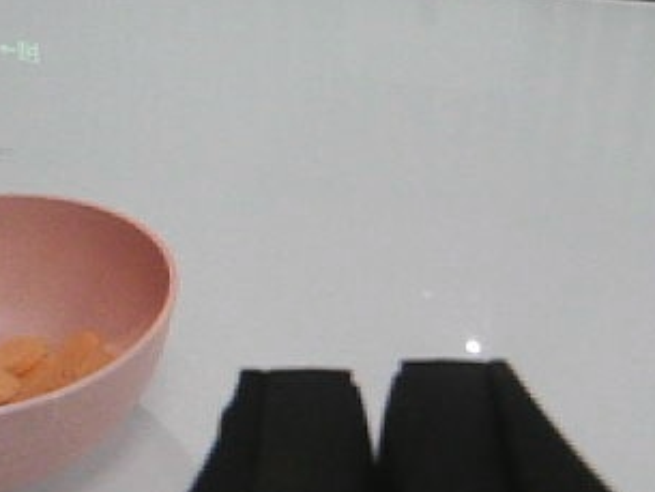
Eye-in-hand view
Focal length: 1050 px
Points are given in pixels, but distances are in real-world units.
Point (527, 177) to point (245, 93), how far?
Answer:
Estimated: 192 mm.
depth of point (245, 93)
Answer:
Roughly 665 mm from the viewpoint.
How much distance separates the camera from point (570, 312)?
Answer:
The depth is 468 mm.
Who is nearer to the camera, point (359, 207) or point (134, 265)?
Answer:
Point (134, 265), by the look of it.
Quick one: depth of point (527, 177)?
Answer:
Somewhere near 580 mm.
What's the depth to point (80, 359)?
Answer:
Close to 397 mm.
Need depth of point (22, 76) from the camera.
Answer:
I'd say 667 mm.
